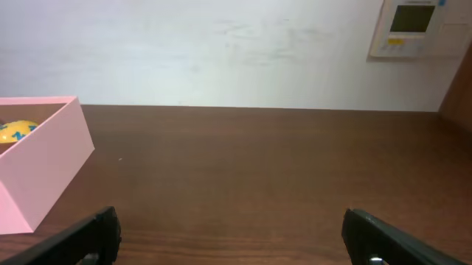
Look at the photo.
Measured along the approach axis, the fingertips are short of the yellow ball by 0.256 m.
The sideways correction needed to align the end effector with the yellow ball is 0.335 m to the left.
